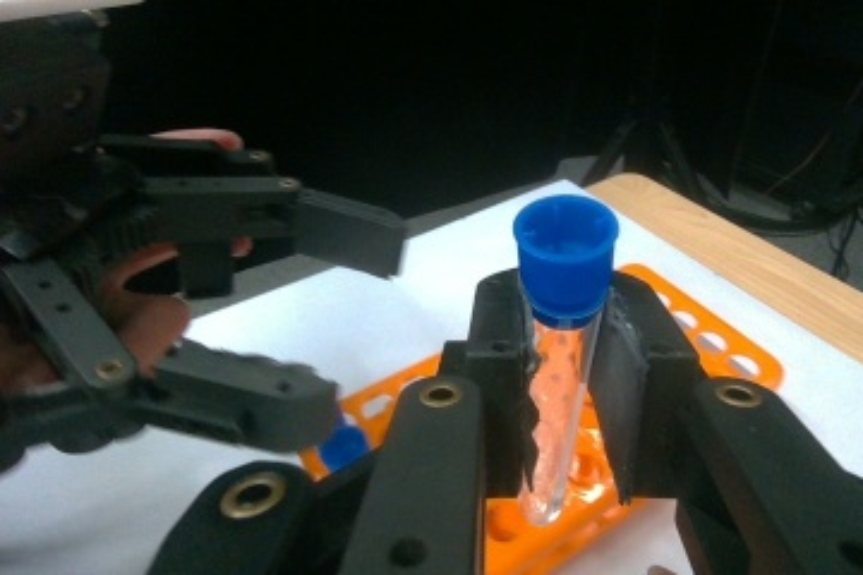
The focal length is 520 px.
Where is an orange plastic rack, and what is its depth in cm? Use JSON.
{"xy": [528, 549], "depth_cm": 21.8}
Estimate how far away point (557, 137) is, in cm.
146.1
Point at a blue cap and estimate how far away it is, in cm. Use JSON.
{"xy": [566, 224], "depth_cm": 7.2}
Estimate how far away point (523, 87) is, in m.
1.306
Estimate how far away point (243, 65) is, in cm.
91.6
